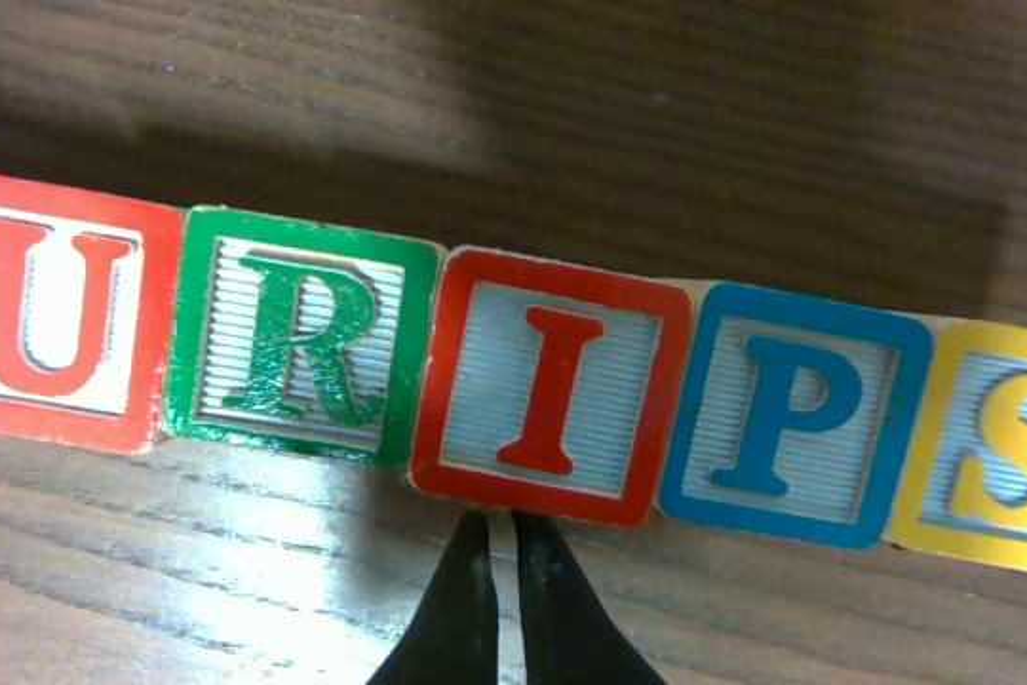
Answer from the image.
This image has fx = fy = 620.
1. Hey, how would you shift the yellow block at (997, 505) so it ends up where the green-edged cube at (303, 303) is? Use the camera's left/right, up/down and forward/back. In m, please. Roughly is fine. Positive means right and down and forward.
-0.09, -0.03, 0.00
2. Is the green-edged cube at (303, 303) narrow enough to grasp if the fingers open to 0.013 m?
Nope.
